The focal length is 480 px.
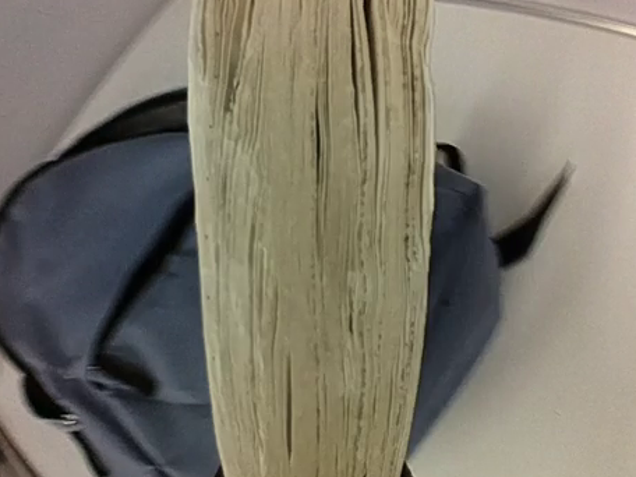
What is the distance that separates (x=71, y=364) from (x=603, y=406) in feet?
1.338

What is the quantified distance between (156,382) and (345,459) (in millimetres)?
284

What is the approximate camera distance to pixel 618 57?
0.389m

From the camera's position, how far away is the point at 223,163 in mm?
65

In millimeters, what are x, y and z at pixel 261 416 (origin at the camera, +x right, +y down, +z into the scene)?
(-8, 26, 68)

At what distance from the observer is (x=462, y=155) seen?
40.4 cm

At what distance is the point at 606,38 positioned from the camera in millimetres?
402

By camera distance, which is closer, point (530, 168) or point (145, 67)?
point (530, 168)

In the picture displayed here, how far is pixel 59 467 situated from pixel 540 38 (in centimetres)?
66.6

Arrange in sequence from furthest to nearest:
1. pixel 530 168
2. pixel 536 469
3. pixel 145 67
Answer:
pixel 145 67 → pixel 530 168 → pixel 536 469

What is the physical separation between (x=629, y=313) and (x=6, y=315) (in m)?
0.508

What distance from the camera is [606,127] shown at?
0.367 metres

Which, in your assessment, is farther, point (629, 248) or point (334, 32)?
point (629, 248)

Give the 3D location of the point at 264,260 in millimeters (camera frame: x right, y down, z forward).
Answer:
(-7, 3, 65)

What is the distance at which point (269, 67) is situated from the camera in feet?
0.205

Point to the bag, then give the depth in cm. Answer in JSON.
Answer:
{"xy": [92, 299], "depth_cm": 37.9}

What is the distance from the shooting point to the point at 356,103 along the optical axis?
6.5 centimetres

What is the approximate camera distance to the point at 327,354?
67 millimetres
